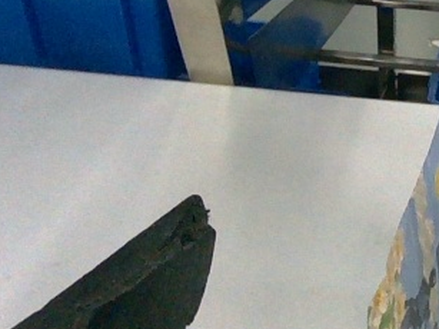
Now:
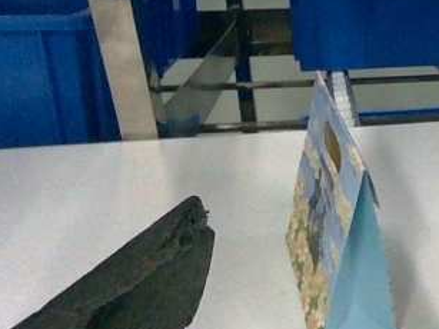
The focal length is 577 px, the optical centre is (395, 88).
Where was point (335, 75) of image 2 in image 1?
out of view
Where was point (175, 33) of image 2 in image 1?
out of view
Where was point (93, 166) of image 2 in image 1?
[141, 114]
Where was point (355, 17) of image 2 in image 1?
out of view
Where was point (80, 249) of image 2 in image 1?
[83, 250]
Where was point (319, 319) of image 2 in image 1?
out of view
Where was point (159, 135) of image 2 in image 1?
[234, 79]
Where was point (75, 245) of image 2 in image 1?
[78, 240]
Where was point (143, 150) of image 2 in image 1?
[208, 101]
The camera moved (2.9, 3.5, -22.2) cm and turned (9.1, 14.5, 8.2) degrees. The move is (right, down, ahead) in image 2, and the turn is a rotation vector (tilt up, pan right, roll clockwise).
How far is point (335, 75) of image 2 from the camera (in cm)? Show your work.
In image 1: out of view, so can't triangulate
Estimated depth: about 105.0 cm
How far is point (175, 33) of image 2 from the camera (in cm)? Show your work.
In image 1: out of view, so can't triangulate
Estimated depth: about 108.3 cm
